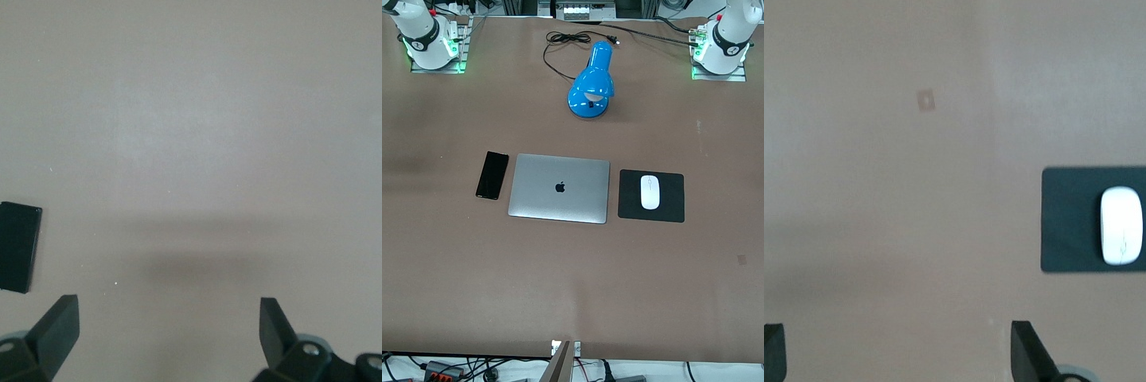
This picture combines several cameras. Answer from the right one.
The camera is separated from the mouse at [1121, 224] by 58.4 centimeters.
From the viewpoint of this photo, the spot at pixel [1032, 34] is 55.2 centimeters away.
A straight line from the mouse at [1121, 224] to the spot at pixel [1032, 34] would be 30.7 centimeters long.
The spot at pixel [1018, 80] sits 55.9 centimeters from the camera.
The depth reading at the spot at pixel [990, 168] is 57.2 centimeters.
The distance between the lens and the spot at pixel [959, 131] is 56.2 centimeters.
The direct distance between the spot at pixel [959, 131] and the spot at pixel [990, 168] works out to 7.0 centimeters.
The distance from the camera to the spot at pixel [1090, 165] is 58.2 centimeters.
